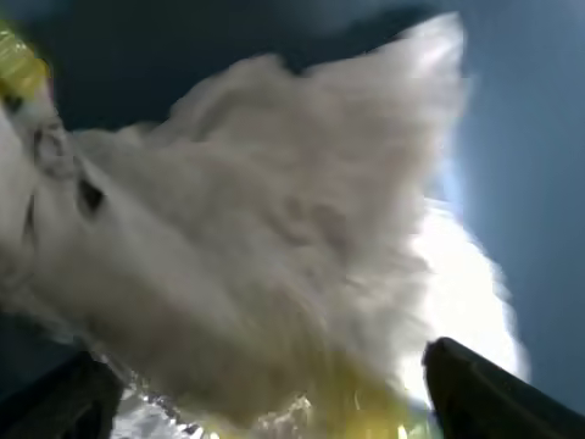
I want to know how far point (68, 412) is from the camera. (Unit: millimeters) 71
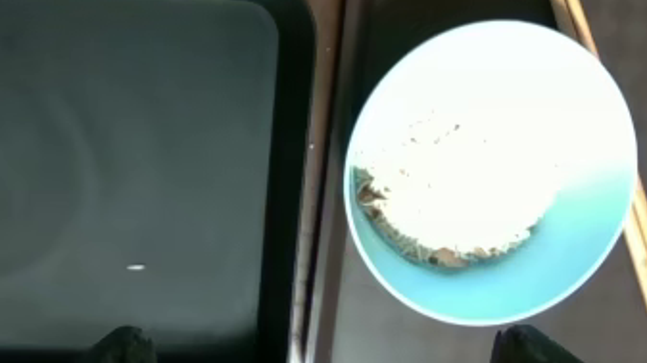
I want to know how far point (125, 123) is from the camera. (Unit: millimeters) 258
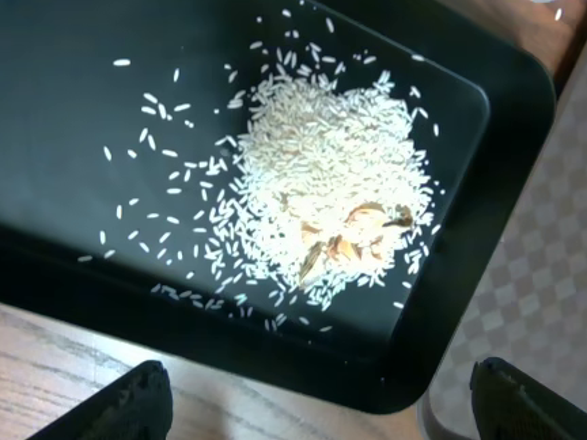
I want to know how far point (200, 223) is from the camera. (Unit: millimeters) 227
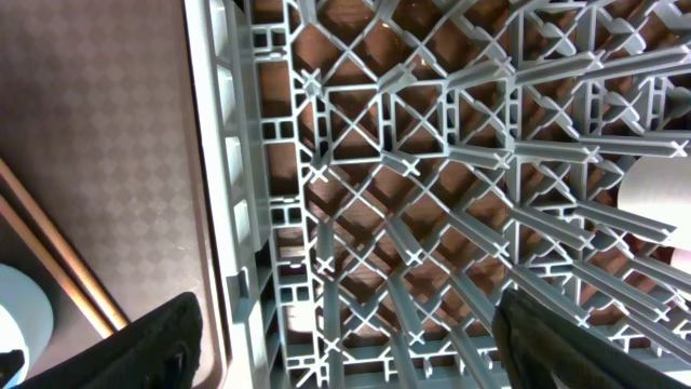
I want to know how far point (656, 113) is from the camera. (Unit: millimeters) 276
